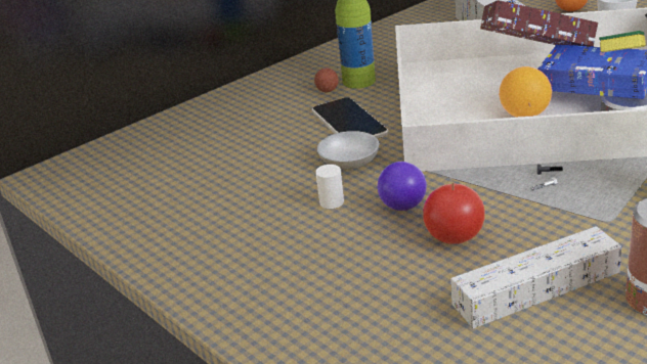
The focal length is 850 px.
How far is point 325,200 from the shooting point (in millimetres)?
1176

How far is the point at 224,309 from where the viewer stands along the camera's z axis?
1.019 m

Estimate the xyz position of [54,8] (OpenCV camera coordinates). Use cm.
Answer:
(-40.9, -26.5, 131.8)

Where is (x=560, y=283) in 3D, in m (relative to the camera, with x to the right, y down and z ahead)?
(0.271, 0.117, 0.961)

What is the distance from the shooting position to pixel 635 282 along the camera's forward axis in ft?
2.996

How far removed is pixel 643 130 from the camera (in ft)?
3.889

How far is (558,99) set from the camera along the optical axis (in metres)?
1.382

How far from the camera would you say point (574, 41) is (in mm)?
1361

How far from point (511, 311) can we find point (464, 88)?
59.1cm

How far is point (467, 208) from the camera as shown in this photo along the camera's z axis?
1037mm

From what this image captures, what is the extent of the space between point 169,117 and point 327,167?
42.1 cm

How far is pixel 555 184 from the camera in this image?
1.166 metres
